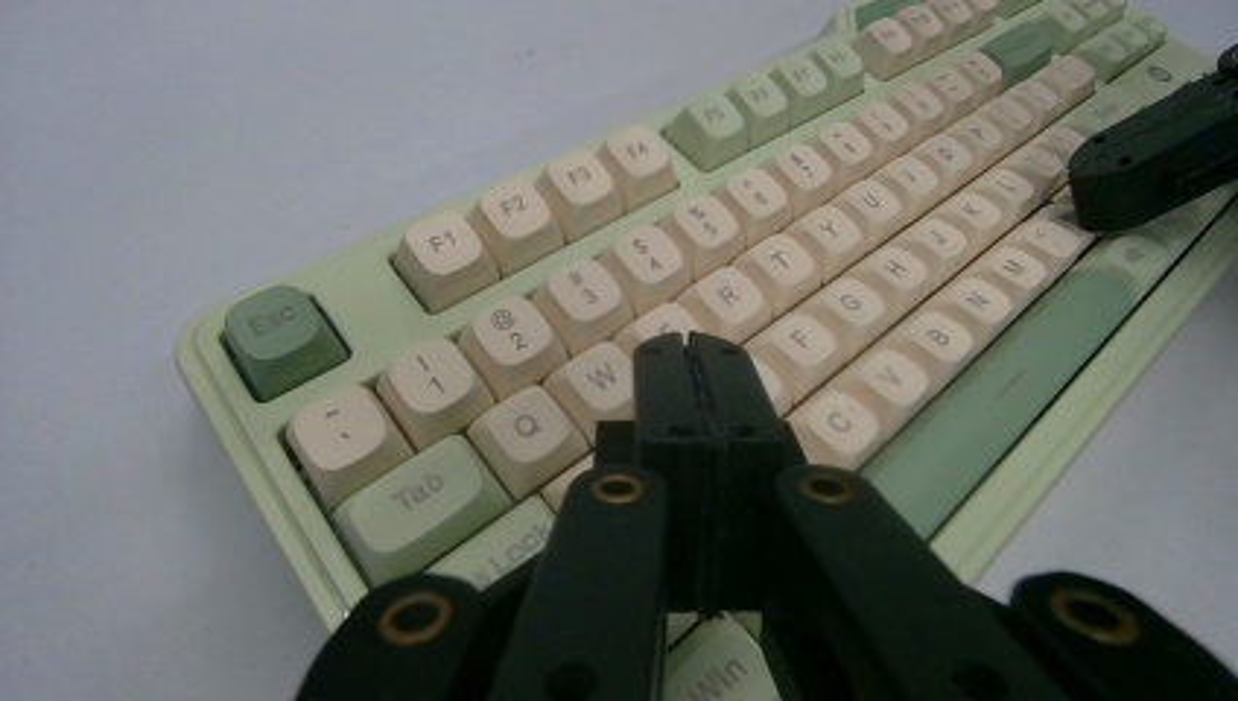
- distance from camera to the key at column 345, row 442: 11.5 centimetres
- nearer the camera, the keyboard or the green space bar: the green space bar
- Distance (the keyboard at column 821, row 217, the key at column 345, row 442): 12.6 centimetres
